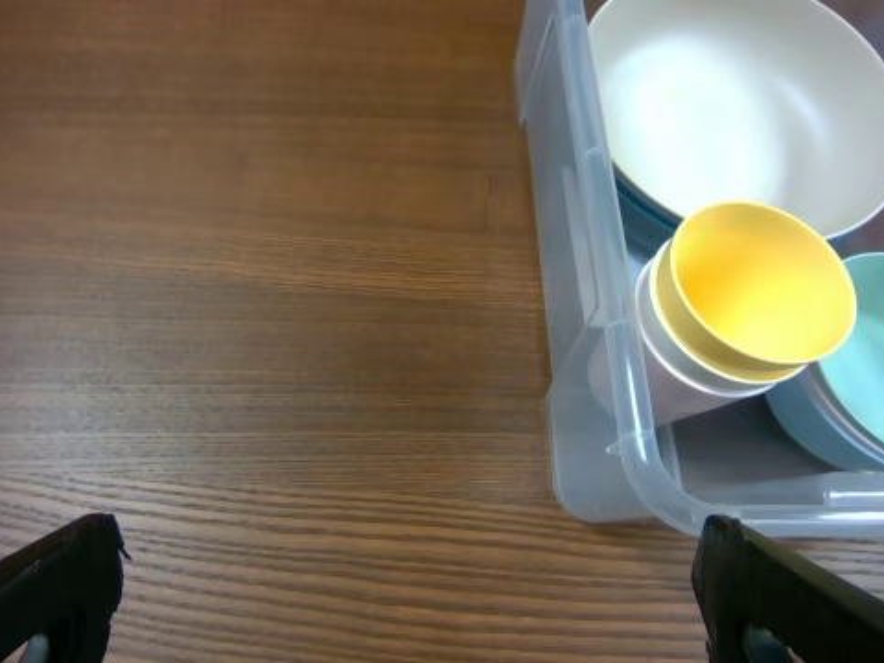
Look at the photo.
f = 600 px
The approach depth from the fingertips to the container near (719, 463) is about 20.2 cm.
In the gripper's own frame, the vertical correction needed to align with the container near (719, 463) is 14.4 cm down.
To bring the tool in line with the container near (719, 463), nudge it right.
